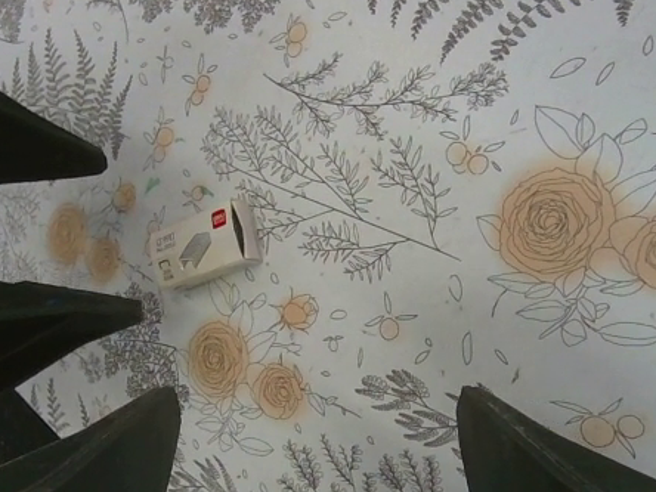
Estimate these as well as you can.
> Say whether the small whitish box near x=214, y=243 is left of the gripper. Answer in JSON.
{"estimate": true}
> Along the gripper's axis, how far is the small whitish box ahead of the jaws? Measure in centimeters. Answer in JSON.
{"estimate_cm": 12.5}
